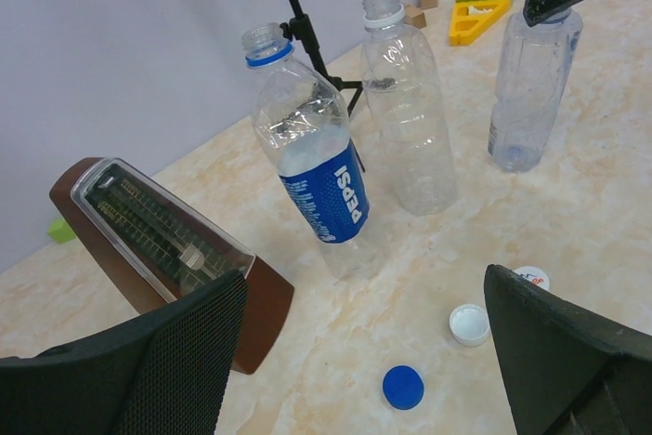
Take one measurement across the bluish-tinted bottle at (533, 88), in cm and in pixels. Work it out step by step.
Real size: about 5.9 cm
Edges: (497, 78), (561, 96)
Apparent size = sqrt((561 - 497)^2 + (96 - 78)^2) = 66 px
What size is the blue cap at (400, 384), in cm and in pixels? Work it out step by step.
Real size: about 3.1 cm
Edges: (390, 369), (415, 405)
Apparent size = sqrt((415 - 390)^2 + (405 - 369)^2) = 44 px
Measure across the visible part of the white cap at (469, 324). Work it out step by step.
Real size: about 3.3 cm
Edges: (469, 304), (469, 346)
Apparent size = 346 - 304 = 42 px
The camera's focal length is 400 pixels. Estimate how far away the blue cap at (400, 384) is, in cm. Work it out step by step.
Distance from the camera = focal length * real size / apparent size = 400 * 3.1 / 44 = 28.2 cm
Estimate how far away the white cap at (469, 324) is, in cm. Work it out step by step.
Distance from the camera = focal length * real size / apparent size = 400 * 3.3 / 42 = 31.4 cm
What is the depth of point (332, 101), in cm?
27.4
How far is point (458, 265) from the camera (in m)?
0.367
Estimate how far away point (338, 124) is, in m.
0.283
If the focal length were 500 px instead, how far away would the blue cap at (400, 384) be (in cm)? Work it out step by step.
Distance from the camera = focal length * real size / apparent size = 500 * 3.1 / 44 = 35.2 cm
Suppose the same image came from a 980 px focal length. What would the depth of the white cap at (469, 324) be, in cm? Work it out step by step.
Distance from the camera = focal length * real size / apparent size = 980 * 3.3 / 42 = 77.0 cm
